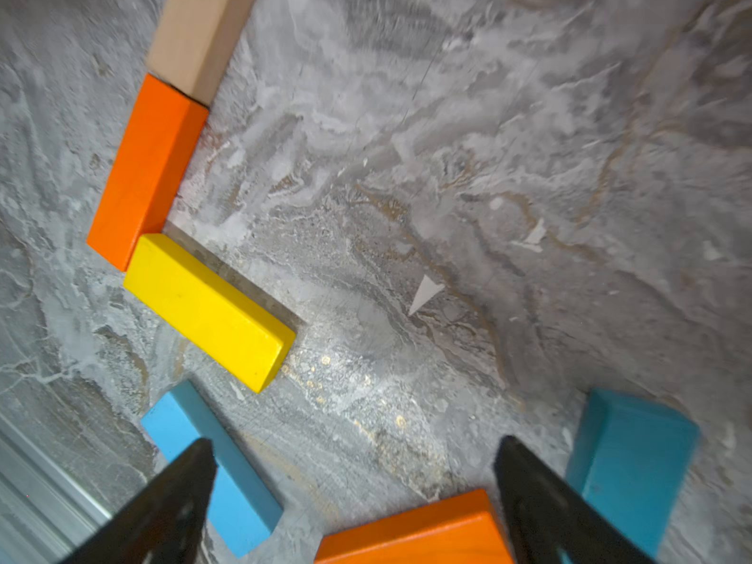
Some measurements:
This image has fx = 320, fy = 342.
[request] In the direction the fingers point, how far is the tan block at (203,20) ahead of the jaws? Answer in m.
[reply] The gripper's remaining advance to be level with the tan block at (203,20) is 0.109 m.
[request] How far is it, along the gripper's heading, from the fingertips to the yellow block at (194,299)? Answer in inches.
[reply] In the pointing direction, the distance still to close between the jaws and the yellow block at (194,299) is 2.8 in.
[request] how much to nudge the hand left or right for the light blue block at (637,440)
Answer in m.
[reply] Compared with the fingertips, the light blue block at (637,440) sits off to the side by 0.102 m to the right.
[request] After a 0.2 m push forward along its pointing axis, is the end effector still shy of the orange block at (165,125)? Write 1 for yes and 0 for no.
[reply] 0
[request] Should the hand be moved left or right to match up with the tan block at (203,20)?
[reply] Compared with the jaws, the tan block at (203,20) is off to the left.
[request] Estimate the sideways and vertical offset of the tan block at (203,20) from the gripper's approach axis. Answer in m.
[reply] To line the gripper up with the tan block at (203,20) in its own frame, it should move 0.070 m to the left and 0.119 m up.
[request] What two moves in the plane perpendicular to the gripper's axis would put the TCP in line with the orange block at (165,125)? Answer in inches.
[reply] The alignment correction needed for the orange block at (165,125) in the gripper's frame is 3.6 in to the left and 3.1 in up.
